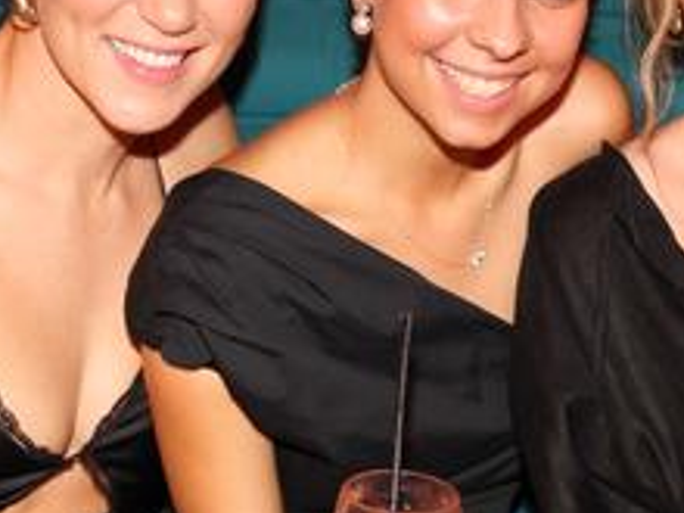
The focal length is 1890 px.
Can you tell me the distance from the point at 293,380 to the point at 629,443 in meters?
0.45

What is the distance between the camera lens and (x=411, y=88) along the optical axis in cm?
243

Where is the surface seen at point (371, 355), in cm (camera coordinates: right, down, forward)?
(4, 14, 259)

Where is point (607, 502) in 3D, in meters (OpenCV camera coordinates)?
(0.34, 0.31, 2.39)

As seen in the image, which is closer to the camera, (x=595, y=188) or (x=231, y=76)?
(x=595, y=188)

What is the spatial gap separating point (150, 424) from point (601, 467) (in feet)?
2.05

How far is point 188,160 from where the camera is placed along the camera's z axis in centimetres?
284

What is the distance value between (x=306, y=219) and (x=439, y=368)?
292mm

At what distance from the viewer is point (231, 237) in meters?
2.50

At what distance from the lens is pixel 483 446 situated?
2659 millimetres

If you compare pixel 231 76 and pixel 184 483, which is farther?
pixel 231 76

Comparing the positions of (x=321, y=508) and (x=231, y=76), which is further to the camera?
(x=231, y=76)

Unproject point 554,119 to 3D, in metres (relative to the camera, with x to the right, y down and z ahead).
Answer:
(0.31, -0.20, 2.76)

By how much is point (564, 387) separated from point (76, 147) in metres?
0.72

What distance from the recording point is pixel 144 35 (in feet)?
7.71

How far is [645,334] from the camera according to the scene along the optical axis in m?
2.39

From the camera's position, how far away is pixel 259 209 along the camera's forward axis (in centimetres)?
252

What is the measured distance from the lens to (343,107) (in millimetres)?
2629

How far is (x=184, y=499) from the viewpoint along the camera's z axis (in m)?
2.47

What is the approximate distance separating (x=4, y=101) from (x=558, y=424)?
32.6 inches

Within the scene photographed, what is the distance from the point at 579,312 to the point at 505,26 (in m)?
0.38
